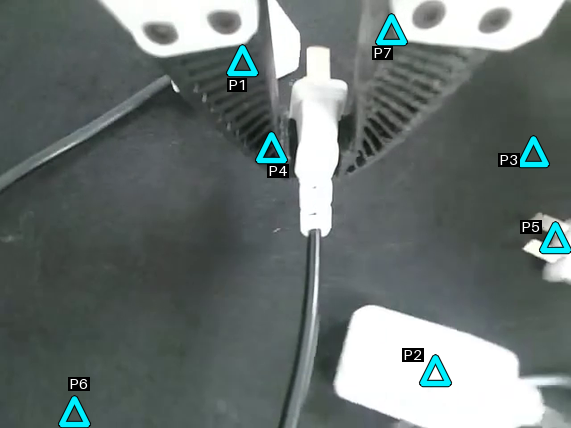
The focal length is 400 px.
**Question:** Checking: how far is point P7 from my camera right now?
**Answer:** 7.7 centimetres

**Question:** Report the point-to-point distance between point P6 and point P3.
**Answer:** 20.7 centimetres

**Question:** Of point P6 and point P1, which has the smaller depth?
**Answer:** point P1

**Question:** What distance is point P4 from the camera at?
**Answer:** 11.5 centimetres

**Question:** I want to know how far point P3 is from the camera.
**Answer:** 18.2 centimetres

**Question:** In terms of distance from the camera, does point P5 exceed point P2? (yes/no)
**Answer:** yes

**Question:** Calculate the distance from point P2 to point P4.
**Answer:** 8.3 centimetres

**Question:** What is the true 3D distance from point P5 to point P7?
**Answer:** 13.4 centimetres

